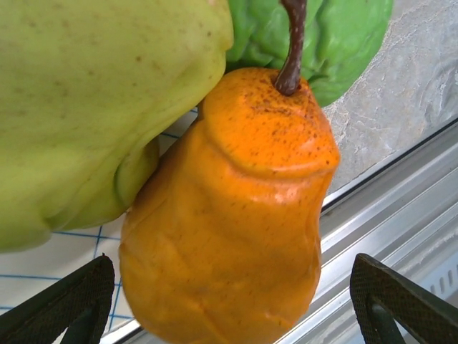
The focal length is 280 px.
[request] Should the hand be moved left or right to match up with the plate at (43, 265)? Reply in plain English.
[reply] The plate at (43, 265)? left.
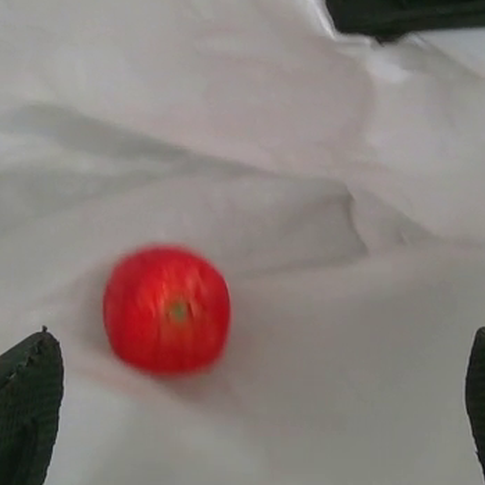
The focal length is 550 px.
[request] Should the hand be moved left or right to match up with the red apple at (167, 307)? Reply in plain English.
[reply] The red apple at (167, 307)? left.
